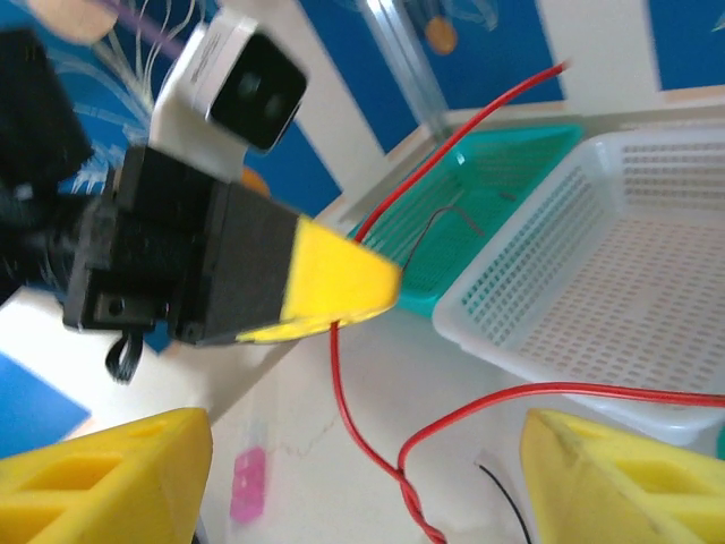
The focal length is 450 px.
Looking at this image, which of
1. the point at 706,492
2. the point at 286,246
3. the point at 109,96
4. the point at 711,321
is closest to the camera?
the point at 706,492

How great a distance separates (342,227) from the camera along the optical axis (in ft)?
2.697

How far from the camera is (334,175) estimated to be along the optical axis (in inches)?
31.05

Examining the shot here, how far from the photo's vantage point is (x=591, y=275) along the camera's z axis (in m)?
0.530

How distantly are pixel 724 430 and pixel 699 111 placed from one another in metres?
0.401

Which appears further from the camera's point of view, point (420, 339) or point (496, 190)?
point (496, 190)

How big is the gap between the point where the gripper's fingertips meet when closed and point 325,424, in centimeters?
52.4

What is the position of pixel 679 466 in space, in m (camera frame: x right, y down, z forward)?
(0.050, 0.031, 0.069)

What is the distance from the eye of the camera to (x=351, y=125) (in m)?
0.783

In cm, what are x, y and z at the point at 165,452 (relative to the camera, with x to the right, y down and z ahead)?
(-3.3, 3.1, 7.6)

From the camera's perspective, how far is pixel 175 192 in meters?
0.158

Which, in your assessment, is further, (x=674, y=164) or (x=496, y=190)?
(x=496, y=190)

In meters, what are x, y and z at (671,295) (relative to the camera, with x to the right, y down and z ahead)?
(0.323, 0.024, 0.459)

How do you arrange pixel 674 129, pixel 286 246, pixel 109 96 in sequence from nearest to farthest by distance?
pixel 286 246
pixel 674 129
pixel 109 96

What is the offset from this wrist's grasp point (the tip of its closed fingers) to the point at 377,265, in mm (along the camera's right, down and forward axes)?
(5, -36, 58)

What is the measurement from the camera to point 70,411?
0.655 m

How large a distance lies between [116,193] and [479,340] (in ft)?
1.113

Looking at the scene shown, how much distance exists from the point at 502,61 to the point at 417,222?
0.278 metres

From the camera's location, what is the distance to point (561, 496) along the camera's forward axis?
7.7 cm

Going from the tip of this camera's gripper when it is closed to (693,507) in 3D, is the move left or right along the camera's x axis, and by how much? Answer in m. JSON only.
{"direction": "right", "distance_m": 0.043}

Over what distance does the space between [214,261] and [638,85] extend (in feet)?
1.936

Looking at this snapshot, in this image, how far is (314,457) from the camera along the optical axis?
557 mm

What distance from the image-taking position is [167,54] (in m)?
0.614

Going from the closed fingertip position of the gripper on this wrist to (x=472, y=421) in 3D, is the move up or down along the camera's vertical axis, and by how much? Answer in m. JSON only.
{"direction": "down", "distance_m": 0.127}

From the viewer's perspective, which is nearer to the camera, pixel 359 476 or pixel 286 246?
pixel 286 246

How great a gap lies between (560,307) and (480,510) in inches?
9.65

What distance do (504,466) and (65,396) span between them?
613mm
